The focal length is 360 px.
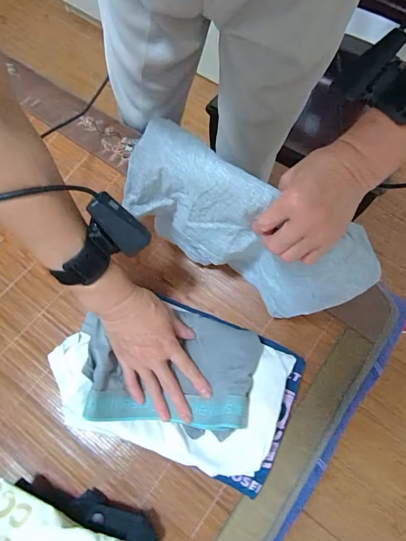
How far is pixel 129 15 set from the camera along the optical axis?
0.505 metres

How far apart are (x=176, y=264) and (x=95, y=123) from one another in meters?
0.314

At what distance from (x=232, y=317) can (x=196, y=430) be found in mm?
167

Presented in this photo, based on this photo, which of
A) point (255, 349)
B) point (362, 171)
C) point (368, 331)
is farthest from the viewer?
point (368, 331)

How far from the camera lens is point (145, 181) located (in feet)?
1.235

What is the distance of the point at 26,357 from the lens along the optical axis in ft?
1.667

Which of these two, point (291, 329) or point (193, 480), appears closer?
point (193, 480)

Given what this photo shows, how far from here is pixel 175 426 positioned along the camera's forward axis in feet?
1.465

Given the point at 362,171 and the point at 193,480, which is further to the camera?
the point at 193,480

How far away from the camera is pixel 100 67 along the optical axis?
1546mm

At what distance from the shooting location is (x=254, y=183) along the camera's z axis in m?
0.344

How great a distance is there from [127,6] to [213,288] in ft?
1.354

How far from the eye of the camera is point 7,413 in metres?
0.480

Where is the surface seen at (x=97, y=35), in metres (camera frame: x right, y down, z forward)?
(-0.455, -1.010, 1.545)

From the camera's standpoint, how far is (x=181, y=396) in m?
0.440

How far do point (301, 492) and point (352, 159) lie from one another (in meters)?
0.405

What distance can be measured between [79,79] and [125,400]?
1.493 meters

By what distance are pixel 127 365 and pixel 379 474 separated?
83.4 cm

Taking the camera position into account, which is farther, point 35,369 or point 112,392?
point 35,369

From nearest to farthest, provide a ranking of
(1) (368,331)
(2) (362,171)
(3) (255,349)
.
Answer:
(2) (362,171)
(3) (255,349)
(1) (368,331)

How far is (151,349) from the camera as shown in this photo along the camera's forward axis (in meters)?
0.425

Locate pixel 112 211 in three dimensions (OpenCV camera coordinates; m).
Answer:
(-0.092, -0.060, 0.367)

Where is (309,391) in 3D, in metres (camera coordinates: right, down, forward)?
(0.151, 0.172, 0.501)
